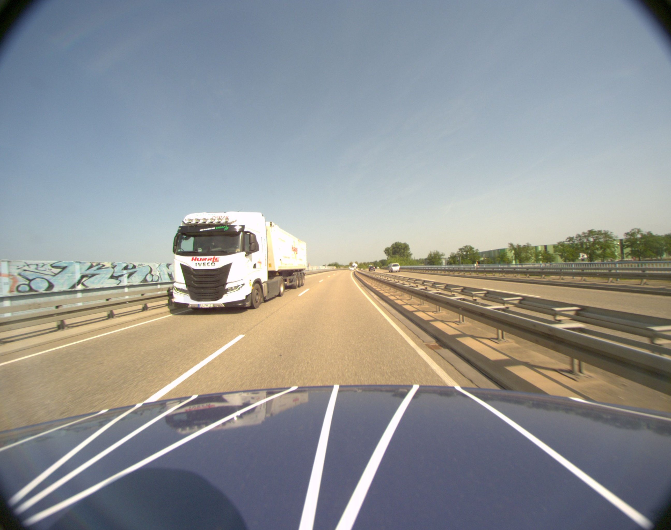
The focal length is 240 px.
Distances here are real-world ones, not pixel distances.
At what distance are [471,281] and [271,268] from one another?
17302 mm

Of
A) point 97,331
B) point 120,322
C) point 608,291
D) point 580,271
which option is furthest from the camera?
point 580,271

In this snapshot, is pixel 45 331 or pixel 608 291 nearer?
pixel 45 331

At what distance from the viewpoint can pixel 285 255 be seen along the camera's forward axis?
1392 centimetres

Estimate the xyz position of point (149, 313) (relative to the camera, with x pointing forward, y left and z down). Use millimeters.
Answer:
(9013, 7151, 1764)

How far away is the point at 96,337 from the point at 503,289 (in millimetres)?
18621

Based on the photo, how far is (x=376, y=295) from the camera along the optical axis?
12819 mm

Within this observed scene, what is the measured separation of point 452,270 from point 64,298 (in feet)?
106

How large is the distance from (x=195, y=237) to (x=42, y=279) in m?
5.37

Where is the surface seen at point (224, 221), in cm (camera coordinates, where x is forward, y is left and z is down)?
(831, 398, -164)

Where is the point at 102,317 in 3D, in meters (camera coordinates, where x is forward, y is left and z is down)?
(7.07, 7.03, 1.49)

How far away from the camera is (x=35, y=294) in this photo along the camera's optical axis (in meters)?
7.89

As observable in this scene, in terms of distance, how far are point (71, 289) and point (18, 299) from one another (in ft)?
5.12

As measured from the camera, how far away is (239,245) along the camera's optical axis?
893 centimetres

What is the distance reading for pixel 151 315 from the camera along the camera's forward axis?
8634 millimetres

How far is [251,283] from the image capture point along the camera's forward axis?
876 centimetres

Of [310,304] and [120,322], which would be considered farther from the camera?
[310,304]

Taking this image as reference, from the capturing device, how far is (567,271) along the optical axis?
15.3 m

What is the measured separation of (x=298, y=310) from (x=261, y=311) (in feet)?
4.77

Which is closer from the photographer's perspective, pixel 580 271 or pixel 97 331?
pixel 97 331

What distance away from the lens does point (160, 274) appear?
13.5 meters

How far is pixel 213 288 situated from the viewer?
8037mm

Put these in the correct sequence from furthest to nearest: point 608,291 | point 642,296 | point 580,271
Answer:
point 580,271
point 608,291
point 642,296
